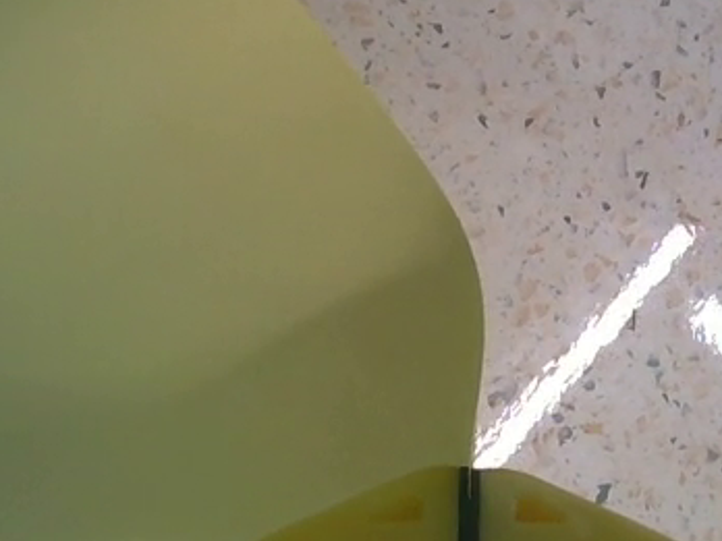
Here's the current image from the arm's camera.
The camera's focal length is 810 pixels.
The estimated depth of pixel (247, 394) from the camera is 5.4 inches.
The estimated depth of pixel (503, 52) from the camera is 5.8 inches.
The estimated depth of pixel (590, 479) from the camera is 6.0 inches.
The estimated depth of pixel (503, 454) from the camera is 5.9 inches.
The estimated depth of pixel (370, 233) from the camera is 5.5 inches.
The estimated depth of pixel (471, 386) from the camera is 5.8 inches.
